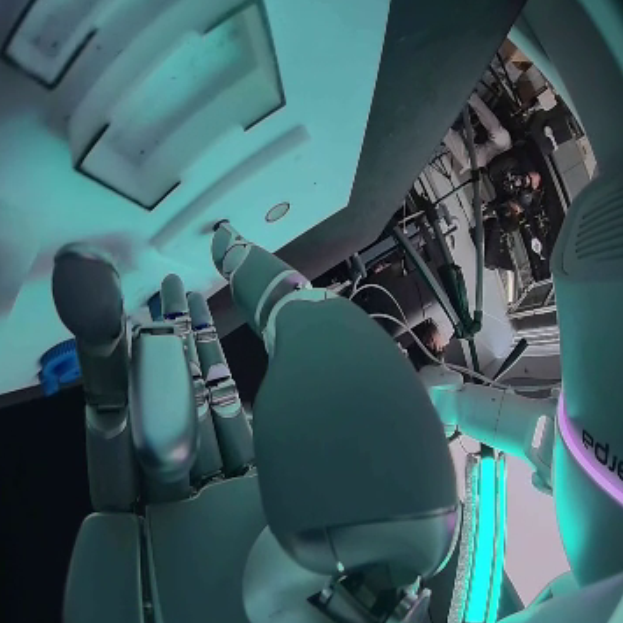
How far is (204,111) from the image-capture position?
0.07 metres

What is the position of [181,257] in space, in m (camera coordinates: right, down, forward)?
(-0.097, -0.035, 0.160)

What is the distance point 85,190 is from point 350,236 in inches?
17.12

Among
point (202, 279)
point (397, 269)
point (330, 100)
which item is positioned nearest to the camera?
point (330, 100)

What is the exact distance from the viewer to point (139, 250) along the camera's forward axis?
4.84 inches

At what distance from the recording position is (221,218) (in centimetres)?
14.7

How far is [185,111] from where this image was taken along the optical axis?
0.199 feet

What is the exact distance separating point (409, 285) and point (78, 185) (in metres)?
1.58

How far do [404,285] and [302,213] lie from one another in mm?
1386

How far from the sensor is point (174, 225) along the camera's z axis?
0.415ft

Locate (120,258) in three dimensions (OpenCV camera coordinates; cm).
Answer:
(-11.7, -2.9, 11.4)

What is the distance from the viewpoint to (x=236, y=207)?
14.7cm

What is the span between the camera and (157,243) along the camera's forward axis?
0.424ft

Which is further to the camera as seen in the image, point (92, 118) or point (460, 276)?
point (460, 276)

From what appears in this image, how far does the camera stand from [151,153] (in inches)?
2.51

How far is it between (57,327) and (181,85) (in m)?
0.18

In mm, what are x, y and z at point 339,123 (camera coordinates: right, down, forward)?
(22, -99, 140)

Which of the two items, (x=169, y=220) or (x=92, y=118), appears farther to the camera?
(x=169, y=220)

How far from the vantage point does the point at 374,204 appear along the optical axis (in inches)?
14.27

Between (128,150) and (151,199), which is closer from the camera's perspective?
(128,150)

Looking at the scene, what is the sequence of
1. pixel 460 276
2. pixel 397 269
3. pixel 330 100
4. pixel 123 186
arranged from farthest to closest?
pixel 397 269 > pixel 460 276 > pixel 330 100 > pixel 123 186

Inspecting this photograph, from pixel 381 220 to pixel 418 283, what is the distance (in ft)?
3.50

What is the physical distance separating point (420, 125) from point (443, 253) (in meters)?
0.56
